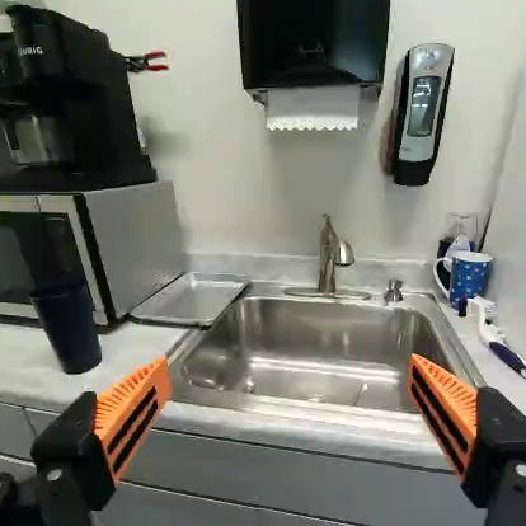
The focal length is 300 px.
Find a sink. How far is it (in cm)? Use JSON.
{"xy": [325, 339], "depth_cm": 91.5}
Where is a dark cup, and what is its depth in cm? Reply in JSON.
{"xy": [66, 327], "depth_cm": 54.7}
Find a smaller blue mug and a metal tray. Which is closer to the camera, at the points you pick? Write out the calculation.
Smaller blue mug: pixel (468, 278), depth ≈ 76.5 cm
Metal tray: pixel (192, 301), depth ≈ 88.0 cm
Compare the depths: 76.5 < 88.0
Closer to the camera: smaller blue mug
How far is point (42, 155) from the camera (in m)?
0.70
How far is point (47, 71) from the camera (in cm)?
56.1
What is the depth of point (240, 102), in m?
0.85
